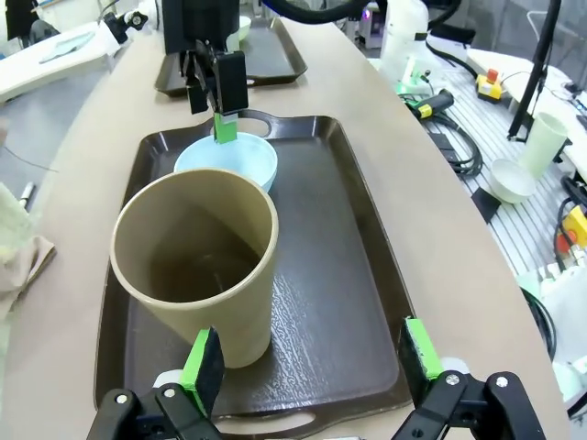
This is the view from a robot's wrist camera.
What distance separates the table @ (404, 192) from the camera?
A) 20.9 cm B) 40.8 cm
B)
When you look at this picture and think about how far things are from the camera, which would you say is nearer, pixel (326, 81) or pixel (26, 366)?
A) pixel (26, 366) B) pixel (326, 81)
A)
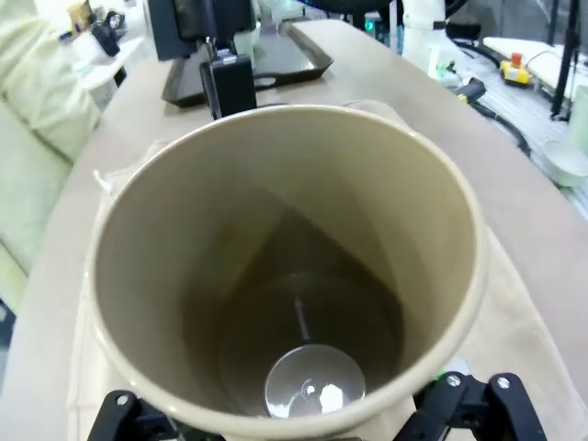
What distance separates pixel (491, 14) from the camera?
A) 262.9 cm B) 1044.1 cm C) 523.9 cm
A)
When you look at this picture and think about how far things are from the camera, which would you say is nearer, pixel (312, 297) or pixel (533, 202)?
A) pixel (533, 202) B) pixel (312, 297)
B)
